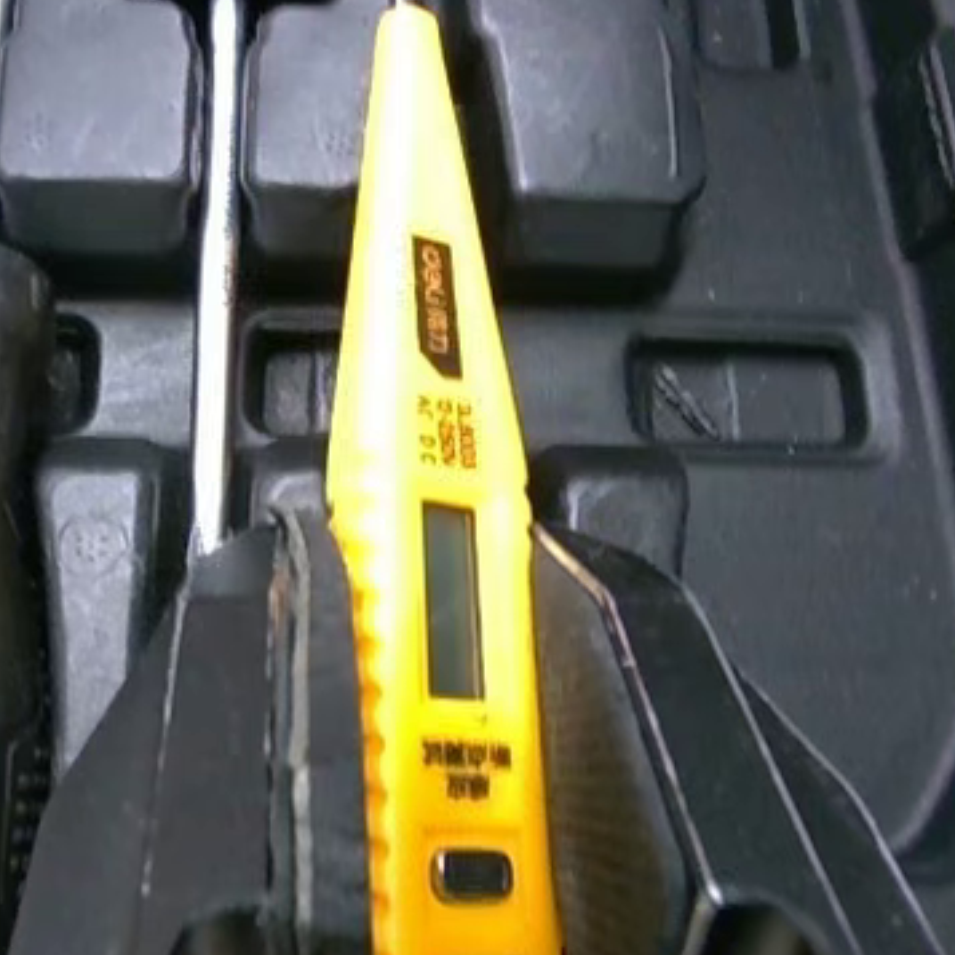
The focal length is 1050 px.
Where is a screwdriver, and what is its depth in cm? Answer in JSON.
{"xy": [426, 456], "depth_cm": 9.1}
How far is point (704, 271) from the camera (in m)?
0.122
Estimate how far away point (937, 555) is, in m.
0.115
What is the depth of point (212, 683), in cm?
6.9
